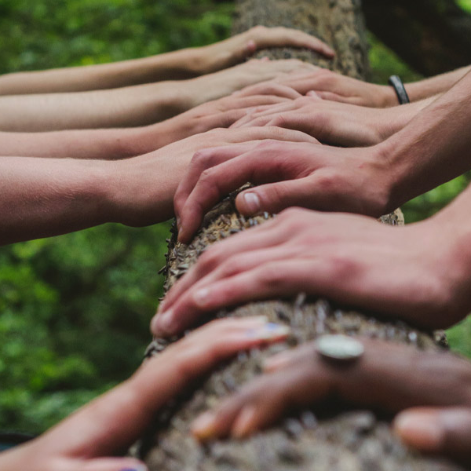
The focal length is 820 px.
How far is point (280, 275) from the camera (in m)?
0.457
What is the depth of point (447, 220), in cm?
46.7
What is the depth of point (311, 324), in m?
0.440
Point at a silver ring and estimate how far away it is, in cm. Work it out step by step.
Position in the image: (339, 348)
Endpoints: (315, 345), (363, 351)
Span in pixels = √((363 − 315)² + (351 − 345)²) = 48 px
Actual span ≈ 2.3 cm
Distance from the camera = focal length × actual span ÷ span in pixels = 820 × 2.3 ÷ 48 = 39.3 cm
